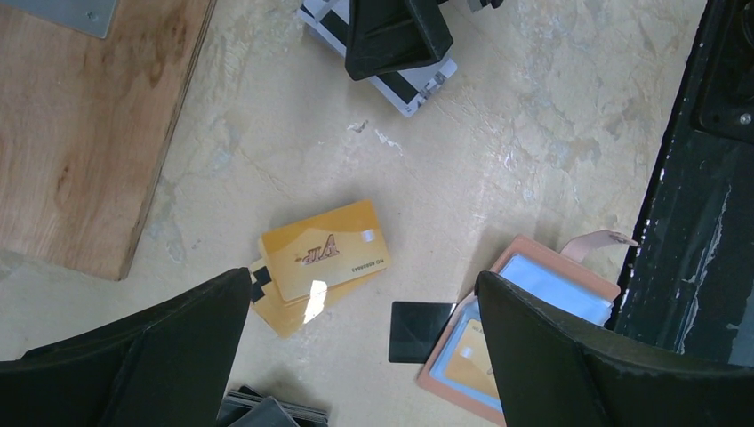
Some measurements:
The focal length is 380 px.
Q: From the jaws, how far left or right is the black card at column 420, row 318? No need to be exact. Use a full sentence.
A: The lateral shift required before the jaws line up with the black card at column 420, row 318 is 0.04 m right.
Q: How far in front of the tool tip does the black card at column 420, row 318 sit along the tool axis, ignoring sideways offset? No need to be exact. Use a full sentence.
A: The approach depth from the fingertips to the black card at column 420, row 318 is about 0.07 m.
